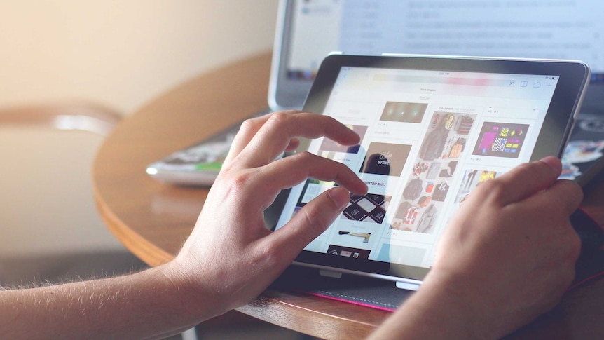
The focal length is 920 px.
real length of the tablet? -> 24.0 centimeters.
Say the depth of the tablet. -> 64.0 centimeters.
